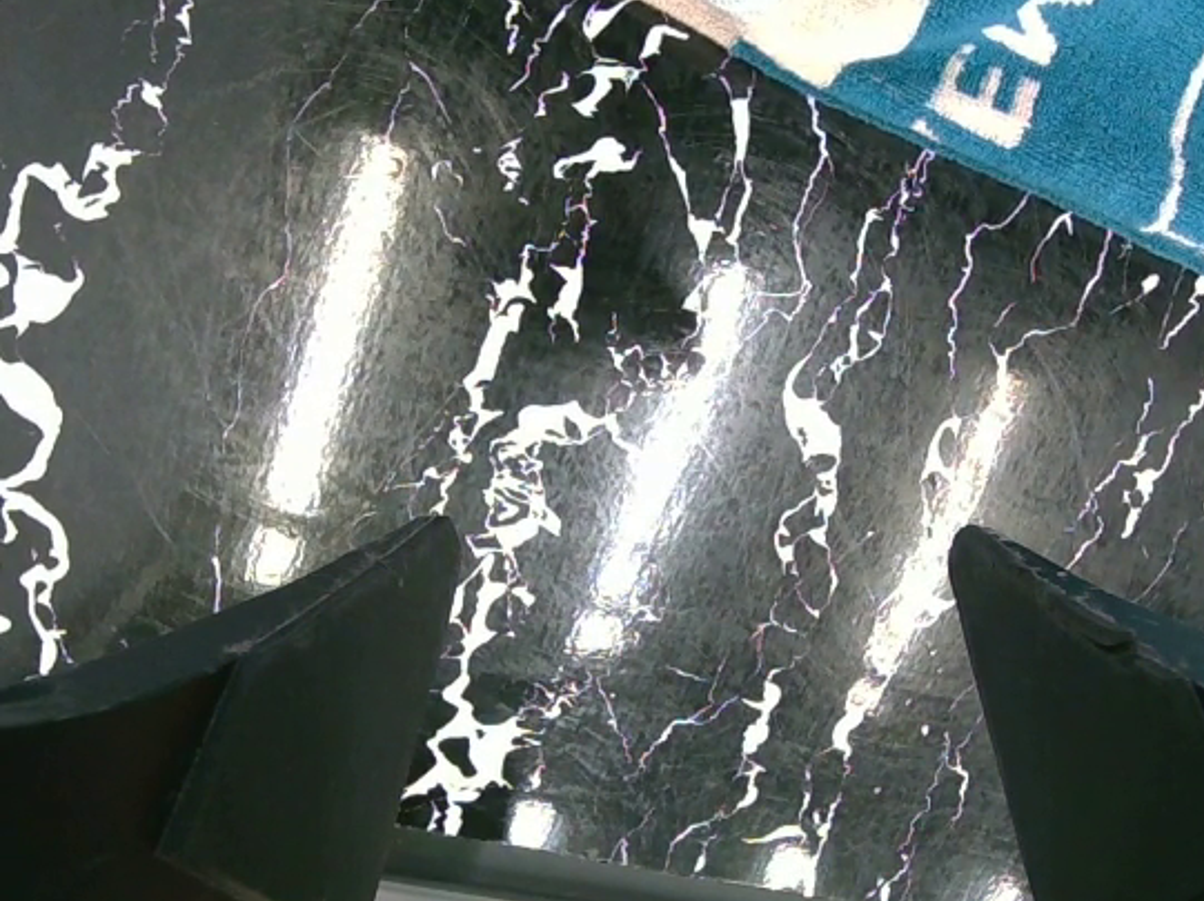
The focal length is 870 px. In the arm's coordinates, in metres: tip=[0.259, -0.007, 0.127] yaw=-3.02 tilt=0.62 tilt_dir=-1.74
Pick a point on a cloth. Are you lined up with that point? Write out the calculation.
Cloth: at (1185, 65)
Going straight down, the gripper lands at: (629, 392)
Error right in the image ~ 0.151 m
Error up in the image ~ 0.094 m
Image right, in the arm's axes = (cos(yaw), sin(yaw)) = (cos(-3.02), sin(-3.02)) = (-0.993, -0.121)
Image up, in the arm's axes = (-sin(yaw), cos(yaw)) = (0.121, -0.993)
Move = error right * image right + error up * image up = 0.151 * (-0.993, -0.121) + 0.094 * (0.121, -0.993) = (-0.139, -0.112) m
New position = tip + move = (0.259, -0.007) + (-0.139, -0.112) = (0.120, -0.119) m
Distance to move = sqrt((-0.139)**2 + (-0.112)**2) = 0.179 m
Lined up (within 0.02 m)? 0.179 >= 0.02, so no
